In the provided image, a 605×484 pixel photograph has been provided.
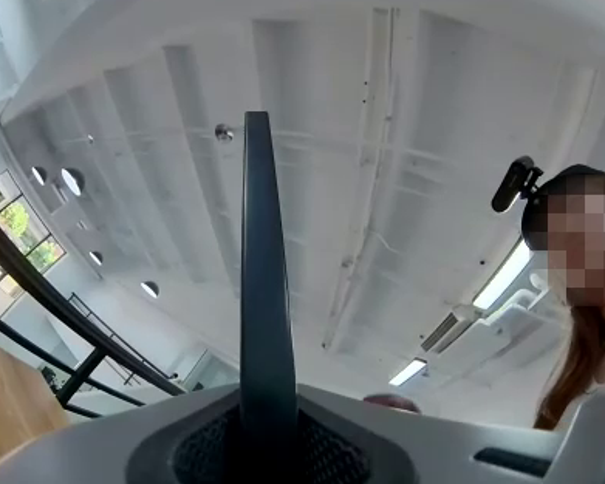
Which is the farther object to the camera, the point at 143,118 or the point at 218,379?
the point at 218,379

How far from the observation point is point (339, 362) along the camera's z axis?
5528 mm

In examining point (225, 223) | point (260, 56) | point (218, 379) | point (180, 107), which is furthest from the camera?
point (218, 379)

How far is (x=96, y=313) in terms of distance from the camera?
509.6 cm

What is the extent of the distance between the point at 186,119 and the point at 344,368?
622.6 centimetres

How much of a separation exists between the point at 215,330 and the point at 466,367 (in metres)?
5.877

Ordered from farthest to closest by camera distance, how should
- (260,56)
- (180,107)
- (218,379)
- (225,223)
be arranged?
(218,379)
(225,223)
(180,107)
(260,56)

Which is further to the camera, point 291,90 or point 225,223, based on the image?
point 225,223

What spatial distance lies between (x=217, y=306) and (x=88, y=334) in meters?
5.425

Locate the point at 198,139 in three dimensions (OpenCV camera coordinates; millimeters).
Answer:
(-1554, -1634, 3320)

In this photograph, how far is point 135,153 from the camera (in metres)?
3.739

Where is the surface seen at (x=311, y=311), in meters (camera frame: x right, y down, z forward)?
(0.223, 1.497, 4.942)

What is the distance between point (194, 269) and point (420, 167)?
532.6 centimetres

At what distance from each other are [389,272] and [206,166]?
3.313 metres

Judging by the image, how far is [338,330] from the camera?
4894mm

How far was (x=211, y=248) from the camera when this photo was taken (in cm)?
489.4

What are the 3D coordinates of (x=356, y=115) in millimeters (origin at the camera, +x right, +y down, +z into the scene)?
(581, -1313, 2338)

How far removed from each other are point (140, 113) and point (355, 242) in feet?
13.826

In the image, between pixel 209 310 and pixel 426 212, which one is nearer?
pixel 426 212

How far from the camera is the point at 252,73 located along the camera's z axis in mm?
2452

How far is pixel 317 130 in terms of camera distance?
8.568ft

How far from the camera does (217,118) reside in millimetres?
3018

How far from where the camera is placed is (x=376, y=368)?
17.533 ft
